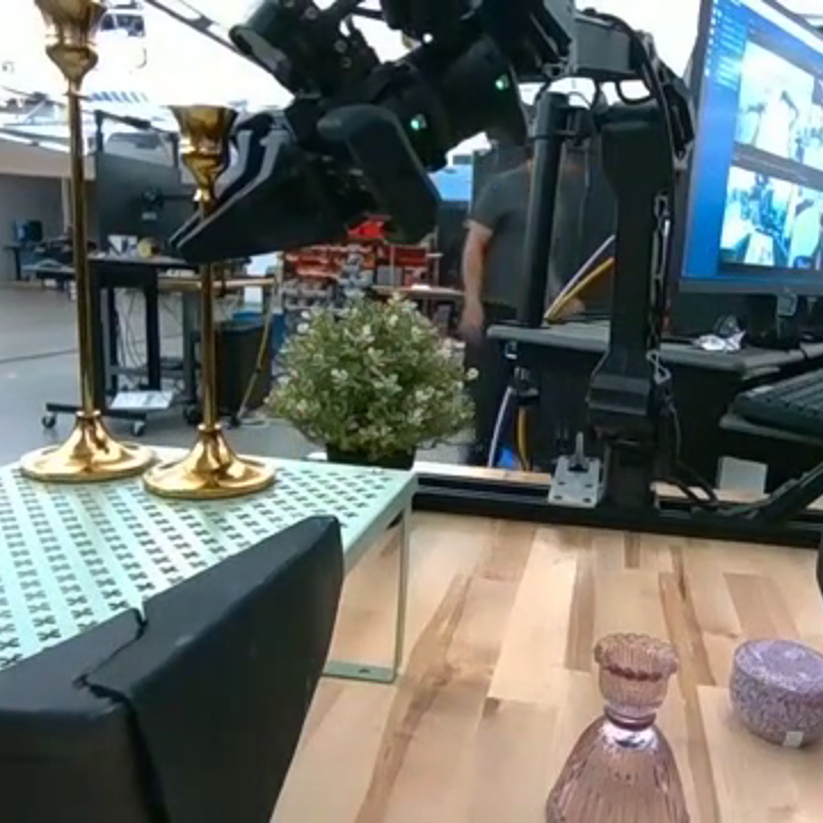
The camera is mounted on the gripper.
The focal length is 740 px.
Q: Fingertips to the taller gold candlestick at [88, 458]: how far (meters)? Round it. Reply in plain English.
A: Straight-line range from the fingertips to the taller gold candlestick at [88, 458]: 0.33 metres.
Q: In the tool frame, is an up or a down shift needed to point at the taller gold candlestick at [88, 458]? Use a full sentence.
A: In the gripper frame, the vertical direction toward the taller gold candlestick at [88, 458] is down.
